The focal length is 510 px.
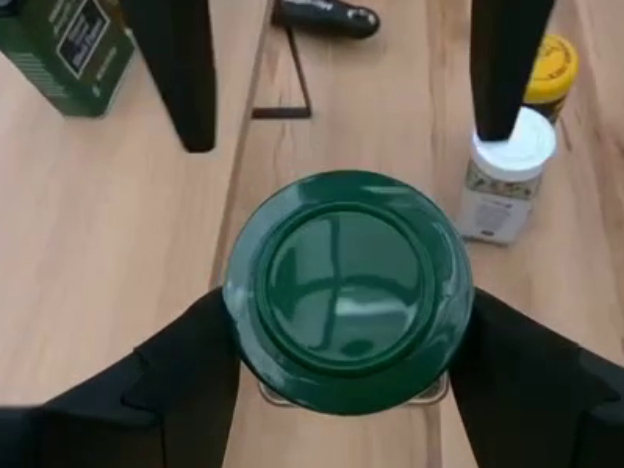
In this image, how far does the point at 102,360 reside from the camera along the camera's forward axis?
0.229 meters

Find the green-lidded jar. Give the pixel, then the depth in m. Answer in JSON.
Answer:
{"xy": [346, 287], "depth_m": 0.087}

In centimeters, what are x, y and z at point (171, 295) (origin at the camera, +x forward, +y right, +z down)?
(23.8, -6.7, 2.9)

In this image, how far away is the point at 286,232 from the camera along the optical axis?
0.092 m

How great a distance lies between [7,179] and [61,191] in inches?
1.56

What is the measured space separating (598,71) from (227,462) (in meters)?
0.428

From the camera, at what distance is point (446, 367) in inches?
3.31

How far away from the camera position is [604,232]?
37.1 centimetres

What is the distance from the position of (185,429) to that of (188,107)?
59mm

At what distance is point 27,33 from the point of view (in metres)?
0.234

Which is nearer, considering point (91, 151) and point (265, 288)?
point (265, 288)

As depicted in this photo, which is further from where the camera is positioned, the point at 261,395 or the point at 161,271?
the point at 261,395

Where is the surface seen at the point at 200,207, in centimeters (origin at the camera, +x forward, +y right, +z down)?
(25.6, -5.7, -1.4)

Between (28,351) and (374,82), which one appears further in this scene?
(374,82)

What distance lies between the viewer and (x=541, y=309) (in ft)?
1.163

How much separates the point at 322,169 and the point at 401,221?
1.127ft

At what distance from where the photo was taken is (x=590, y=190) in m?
0.386

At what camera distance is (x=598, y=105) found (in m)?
0.416
